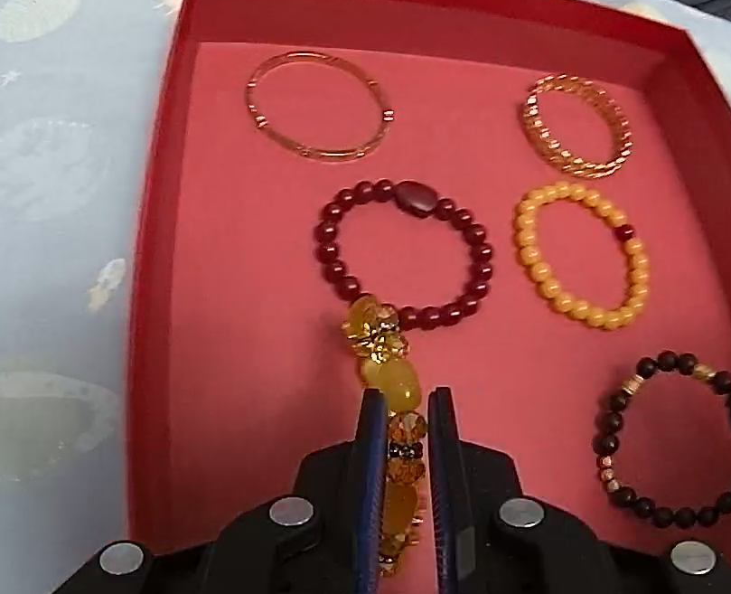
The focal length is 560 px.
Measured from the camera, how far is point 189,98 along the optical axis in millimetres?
203

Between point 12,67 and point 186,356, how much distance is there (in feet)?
0.53

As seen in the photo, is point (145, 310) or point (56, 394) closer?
point (145, 310)

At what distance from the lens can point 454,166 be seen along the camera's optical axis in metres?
0.22

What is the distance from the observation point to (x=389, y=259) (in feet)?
0.64

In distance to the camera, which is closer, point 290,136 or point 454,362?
point 454,362

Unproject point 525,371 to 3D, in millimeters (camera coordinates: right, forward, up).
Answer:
(56, 188, -26)

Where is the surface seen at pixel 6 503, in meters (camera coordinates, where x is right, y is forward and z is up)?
(-0.110, 0.136, -0.064)

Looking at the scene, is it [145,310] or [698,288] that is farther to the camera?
[698,288]

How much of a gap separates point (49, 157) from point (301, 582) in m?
0.19

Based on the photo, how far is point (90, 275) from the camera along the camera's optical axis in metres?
0.17

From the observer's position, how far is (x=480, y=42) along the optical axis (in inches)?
9.32

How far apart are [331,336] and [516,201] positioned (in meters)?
0.10

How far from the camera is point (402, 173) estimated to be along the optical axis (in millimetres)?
212

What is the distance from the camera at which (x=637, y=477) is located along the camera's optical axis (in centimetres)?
17.8

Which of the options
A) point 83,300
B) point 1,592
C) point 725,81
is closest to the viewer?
point 1,592

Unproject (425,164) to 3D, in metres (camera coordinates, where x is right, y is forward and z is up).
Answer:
(0.024, 0.216, 0.053)

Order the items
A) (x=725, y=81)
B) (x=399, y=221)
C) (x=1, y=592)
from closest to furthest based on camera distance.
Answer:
(x=1, y=592), (x=399, y=221), (x=725, y=81)

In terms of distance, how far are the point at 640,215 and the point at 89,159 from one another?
0.23 m

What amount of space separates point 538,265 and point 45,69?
22.6cm

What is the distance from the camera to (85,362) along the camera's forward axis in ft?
0.53

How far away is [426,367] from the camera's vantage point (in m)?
0.18

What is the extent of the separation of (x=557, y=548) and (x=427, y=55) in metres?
0.23
